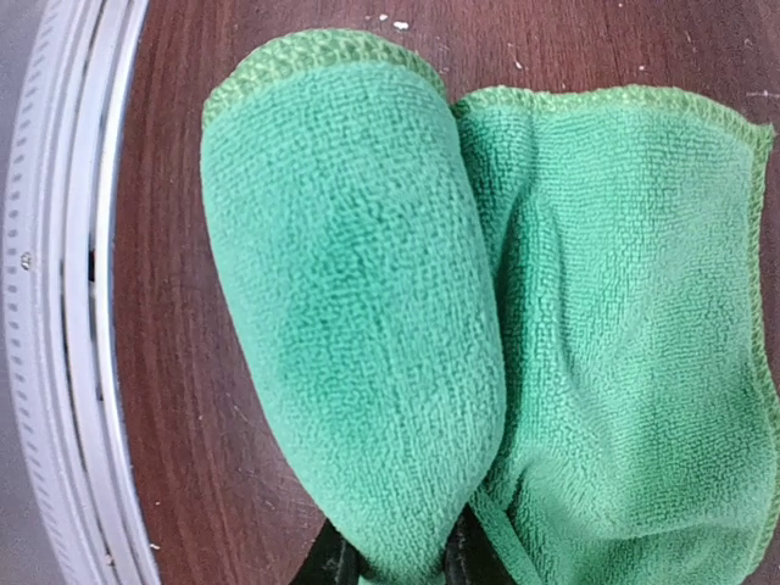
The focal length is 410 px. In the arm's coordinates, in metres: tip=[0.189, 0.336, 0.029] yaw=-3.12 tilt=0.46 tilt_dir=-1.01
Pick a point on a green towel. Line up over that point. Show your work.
Green towel: pixel (518, 271)
Going straight down, the gripper lands at: (402, 511)
Gap right in the picture ≈ 0.026 m
Gap up in the picture ≈ 0.058 m
Picture right, in the arm's axes = (cos(yaw), sin(yaw)) = (cos(-3.12), sin(-3.12)) = (-1.000, -0.022)
Picture up, in the arm's axes = (-sin(yaw), cos(yaw)) = (0.022, -1.000)
Move = gap right * picture right + gap up * picture up = 0.026 * (-1.000, -0.022) + 0.058 * (0.022, -1.000) = (-0.025, -0.059) m
New position = tip + move = (0.189, 0.336) + (-0.025, -0.059) = (0.164, 0.277) m
Length of the move = sqrt((-0.025)^2 + (-0.059)^2) = 0.064 m
Lined up to begin with (within 0.02 m)? 0.064 >= 0.02, so no
